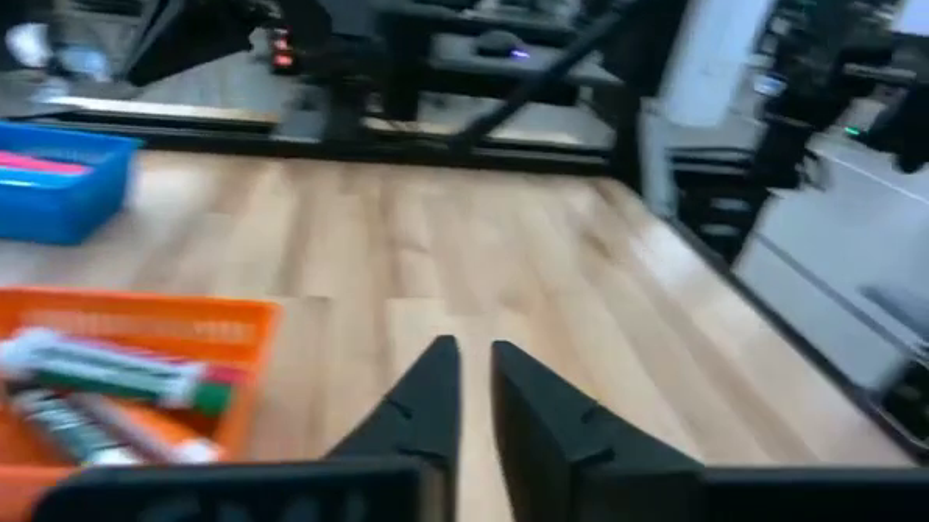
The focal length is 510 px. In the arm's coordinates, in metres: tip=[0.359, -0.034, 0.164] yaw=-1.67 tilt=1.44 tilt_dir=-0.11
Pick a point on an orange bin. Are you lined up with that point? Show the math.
Orange bin: pixel (228, 328)
Spot straight below the gripper: below the picture
Error right in the picture ≈ -0.112 m
Error up in the picture ≈ 0.141 m
Picture right, in the arm's axes = (cos(yaw), sin(yaw)) = (cos(-1.67), sin(-1.67)) = (-0.099, -0.995)
Picture up, in the arm's axes = (-sin(yaw), cos(yaw)) = (0.995, -0.099)
Move = error right · picture right + error up · picture up = -0.112 · (-0.099, -0.995) + 0.141 · (0.995, -0.099) = (0.151, 0.097) m
Target = tip + move = (0.359, -0.034) + (0.151, 0.097) = (0.510, 0.063) m
Length of the move = √(0.151² + 0.097²) = 0.179 m
Lined up (within 0.02 m)? 0.179 ≥ 0.02, so no
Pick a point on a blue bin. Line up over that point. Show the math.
Blue bin: pixel (2, 203)
Spot straight below the gripper: below the picture
Error right in the picture ≈ -0.329 m
Error up in the picture ≈ 0.270 m
Picture right, in the arm's axes = (cos(yaw), sin(yaw)) = (cos(-1.67), sin(-1.67)) = (-0.099, -0.995)
Picture up, in the arm's axes = (-sin(yaw), cos(yaw)) = (0.995, -0.099)
Move = error right · picture right + error up · picture up = -0.329 · (-0.099, -0.995) + 0.270 · (0.995, -0.099) = (0.301, 0.301) m
Target = tip + move = (0.359, -0.034) + (0.301, 0.301) = (0.660, 0.267) m
Length of the move = √(0.301² + 0.301²) = 0.426 m
Lined up before moving (within 0.02 m)? 0.426 ≥ 0.02, so no
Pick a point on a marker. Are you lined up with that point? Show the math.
Marker: pixel (44, 359)
Spot straight below the gripper: below the picture
Error right in the picture ≈ -0.190 m
Error up in the picture ≈ 0.107 m
Picture right, in the arm's axes = (cos(yaw), sin(yaw)) = (cos(-1.67), sin(-1.67)) = (-0.099, -0.995)
Picture up, in the arm's axes = (-sin(yaw), cos(yaw)) = (0.995, -0.099)
Move = error right · picture right + error up · picture up = -0.190 · (-0.099, -0.995) + 0.107 · (0.995, -0.099) = (0.125, 0.178) m
Target = tip + move = (0.359, -0.034) + (0.125, 0.178) = (0.484, 0.144) m
Length of the move = √(0.125² + 0.178²) = 0.218 m
Lined up (within 0.02 m)? 0.218 ≥ 0.02, so no
